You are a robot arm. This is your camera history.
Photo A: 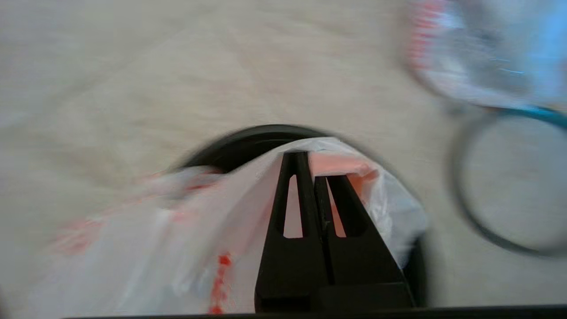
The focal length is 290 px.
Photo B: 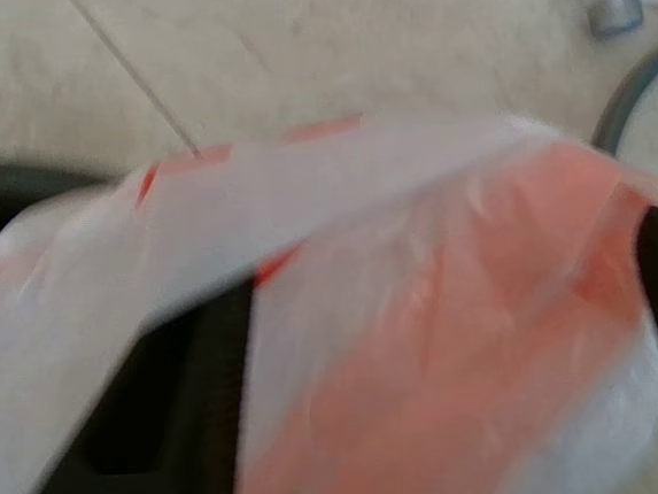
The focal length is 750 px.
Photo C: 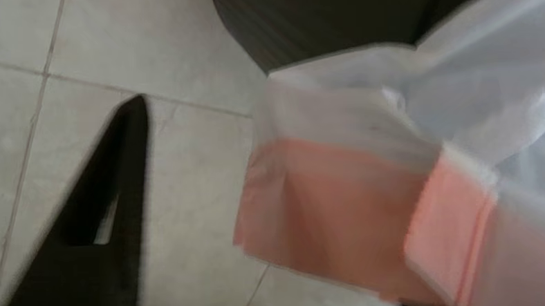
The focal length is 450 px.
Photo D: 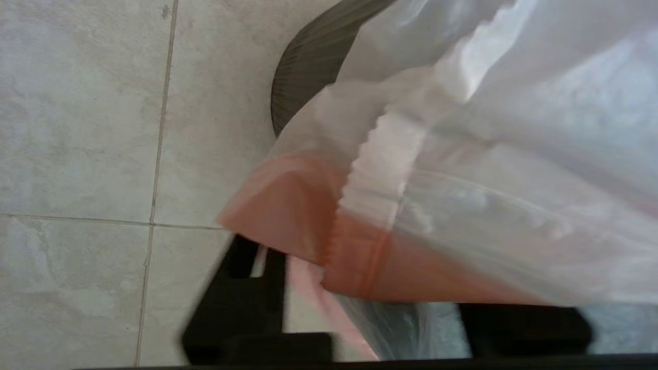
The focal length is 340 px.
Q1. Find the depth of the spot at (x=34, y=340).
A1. 33.1 cm

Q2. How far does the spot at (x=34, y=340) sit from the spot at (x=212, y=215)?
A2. 20.8 cm

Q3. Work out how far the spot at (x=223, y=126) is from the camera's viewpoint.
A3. 33.8 cm

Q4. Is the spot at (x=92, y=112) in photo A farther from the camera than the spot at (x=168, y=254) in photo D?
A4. Yes

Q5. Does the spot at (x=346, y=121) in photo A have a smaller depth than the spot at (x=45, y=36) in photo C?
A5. No

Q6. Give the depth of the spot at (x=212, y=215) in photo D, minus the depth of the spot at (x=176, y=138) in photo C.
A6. -6.8 cm

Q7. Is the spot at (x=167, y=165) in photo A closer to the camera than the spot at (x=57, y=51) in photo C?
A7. No

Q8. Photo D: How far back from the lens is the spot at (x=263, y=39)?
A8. 32.4 cm

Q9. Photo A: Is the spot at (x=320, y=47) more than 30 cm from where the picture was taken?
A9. Yes

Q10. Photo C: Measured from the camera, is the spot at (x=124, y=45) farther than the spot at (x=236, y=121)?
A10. No

